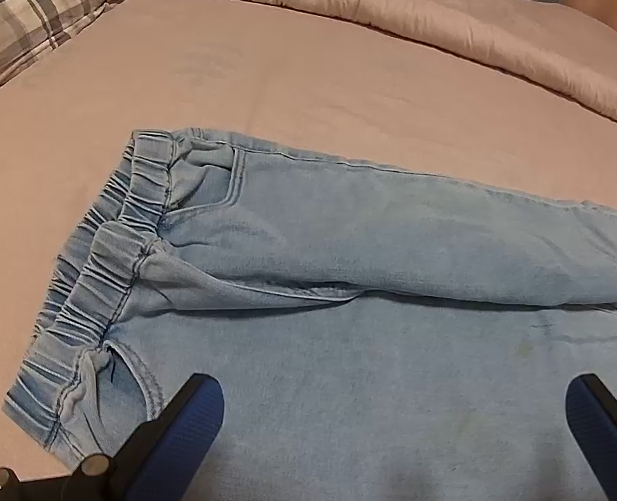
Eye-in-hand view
Operator: Out of the surface at (261, 350) and the surface at (83, 131), which is closer in?
a) the surface at (261, 350)
b) the surface at (83, 131)
Robot: a
Operator: Tell me how far into the scene the surface at (318, 379) sits, measured from the camera.
a) 0.221 m
b) 0.055 m
c) 0.111 m
Robot: a
Operator: i need the depth for the surface at (107, 330)
a) 0.216 m
b) 0.101 m
Robot: a
Operator: Quick one: depth of the surface at (244, 420)?
a) 0.801 m
b) 1.606 m
c) 0.400 m
d) 0.199 m
Robot: d
Operator: Work out which of the surface at (138, 161) and the surface at (525, 30) is closer to the camera.
a) the surface at (525, 30)
b) the surface at (138, 161)
Robot: b
